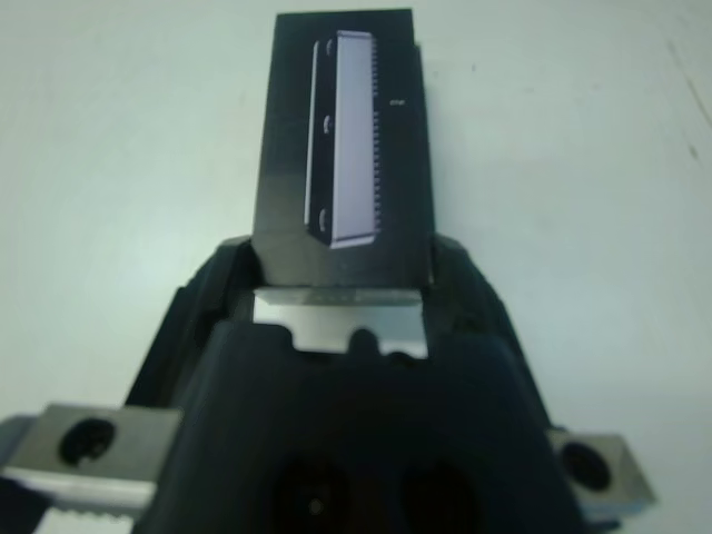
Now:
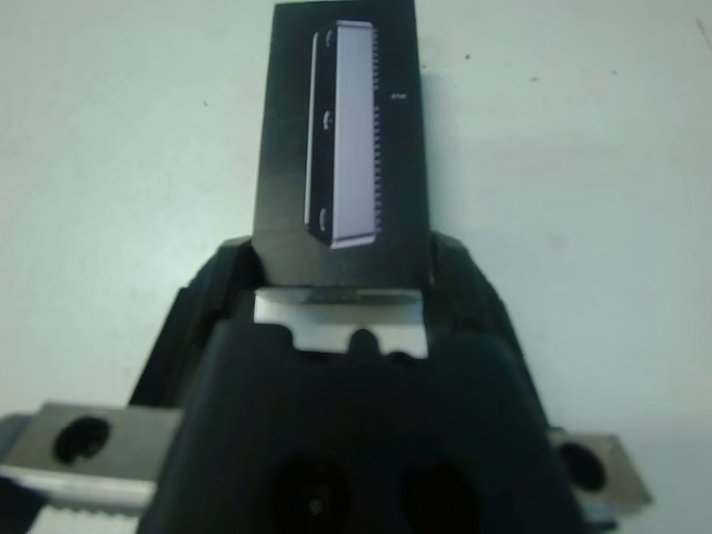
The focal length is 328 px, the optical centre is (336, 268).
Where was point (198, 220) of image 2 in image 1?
[237, 184]
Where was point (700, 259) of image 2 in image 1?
[655, 228]
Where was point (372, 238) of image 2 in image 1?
moved
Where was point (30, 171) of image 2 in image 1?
[79, 137]
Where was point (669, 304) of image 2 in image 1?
[628, 262]
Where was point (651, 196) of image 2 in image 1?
[616, 177]
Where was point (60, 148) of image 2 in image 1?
[108, 117]
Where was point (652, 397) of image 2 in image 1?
[613, 334]
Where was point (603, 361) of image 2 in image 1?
[574, 304]
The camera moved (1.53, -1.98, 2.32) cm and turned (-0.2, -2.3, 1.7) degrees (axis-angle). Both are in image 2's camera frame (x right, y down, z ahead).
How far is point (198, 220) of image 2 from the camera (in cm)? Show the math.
Match in image 1: (237, 184)
Lens distortion: small
With the camera's turn undone = (237, 184) rotated by (0.2, 2.3, -1.7) degrees = (249, 186)
Shift in x = 249 − 198 = 51 px
Pixels from centre = 249 − 336 = -87 px
Depth = (focal length × move right − pixels from centre × move ahead) / shift = (328 × 1.53 − (-87) × 2.32) / 51 = (501.84 − (-201.84)) / 51 = 703.68 / 51 = 13.8 cm
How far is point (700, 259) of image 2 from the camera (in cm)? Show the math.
Match in image 1: (655, 228)
Lens distortion: too large to triangulate
Depth by eye ≈ 11.6 cm
